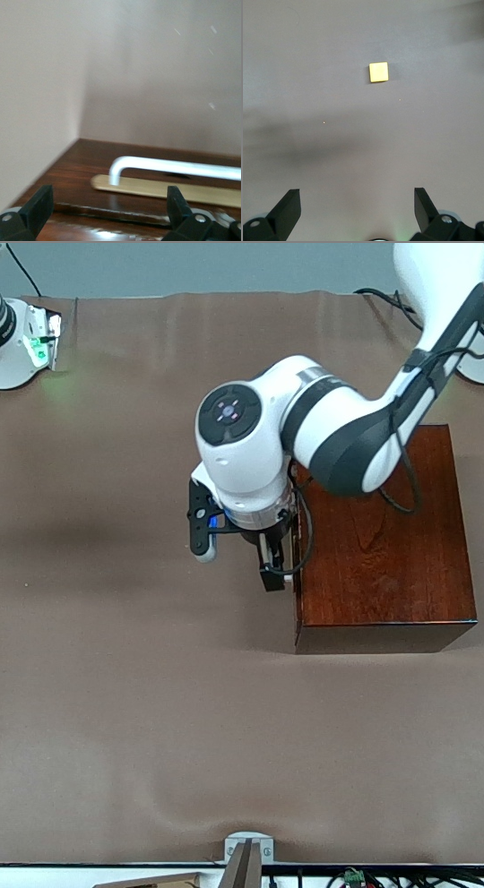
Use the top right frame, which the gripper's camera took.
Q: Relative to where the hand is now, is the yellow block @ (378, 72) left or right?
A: Right
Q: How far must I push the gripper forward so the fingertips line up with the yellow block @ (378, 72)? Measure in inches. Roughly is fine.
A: 15 in
